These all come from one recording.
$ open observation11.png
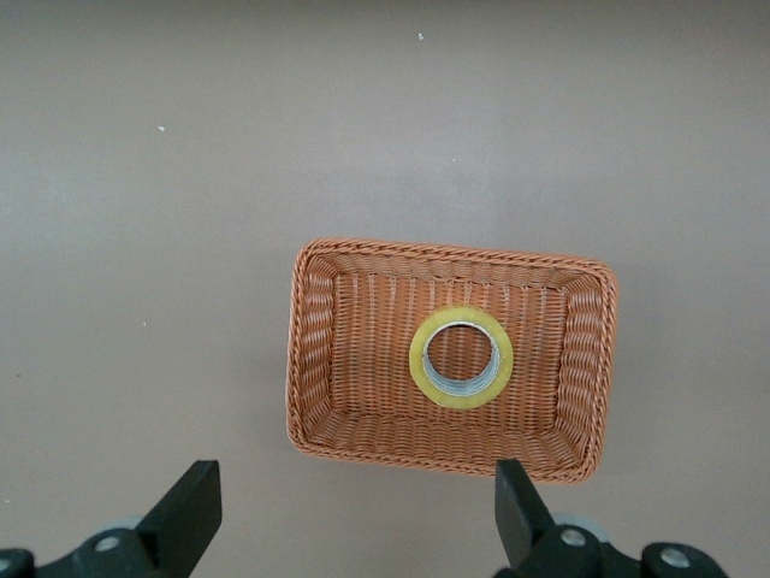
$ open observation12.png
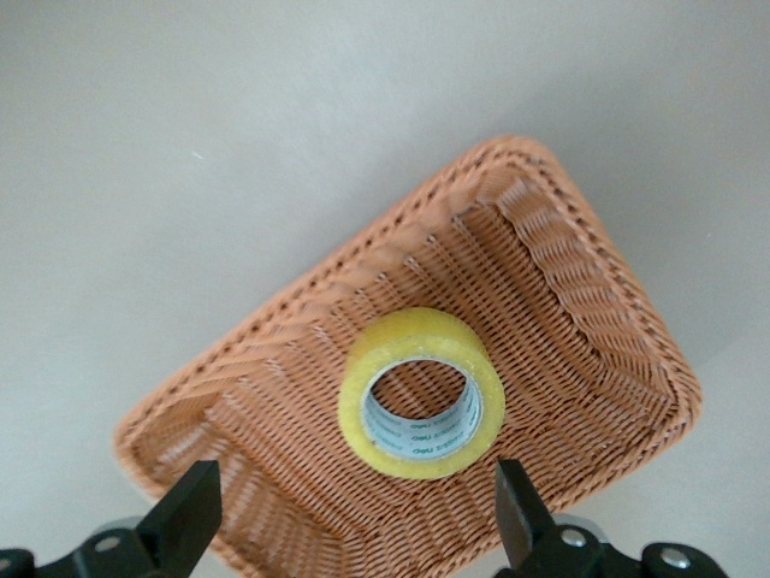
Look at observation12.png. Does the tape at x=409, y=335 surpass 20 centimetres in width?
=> no
